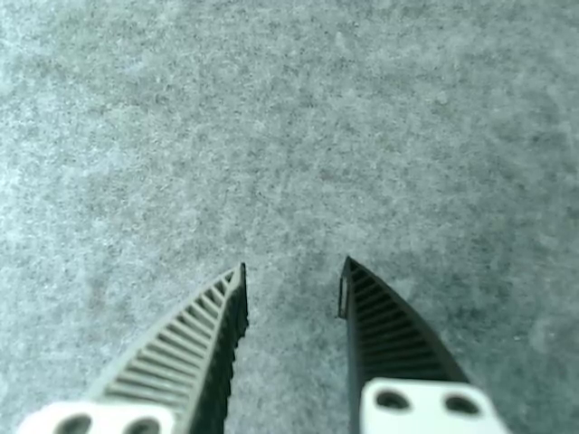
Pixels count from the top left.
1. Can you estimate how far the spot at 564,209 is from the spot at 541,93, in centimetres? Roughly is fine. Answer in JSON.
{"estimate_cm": 4}
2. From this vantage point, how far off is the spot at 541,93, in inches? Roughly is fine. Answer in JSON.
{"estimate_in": 5}
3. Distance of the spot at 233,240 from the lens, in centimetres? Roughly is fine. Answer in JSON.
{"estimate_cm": 14}
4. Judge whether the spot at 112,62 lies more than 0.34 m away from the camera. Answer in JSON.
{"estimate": false}
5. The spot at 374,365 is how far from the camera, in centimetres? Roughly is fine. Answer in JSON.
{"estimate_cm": 9}
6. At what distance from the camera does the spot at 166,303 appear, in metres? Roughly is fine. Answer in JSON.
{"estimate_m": 0.13}
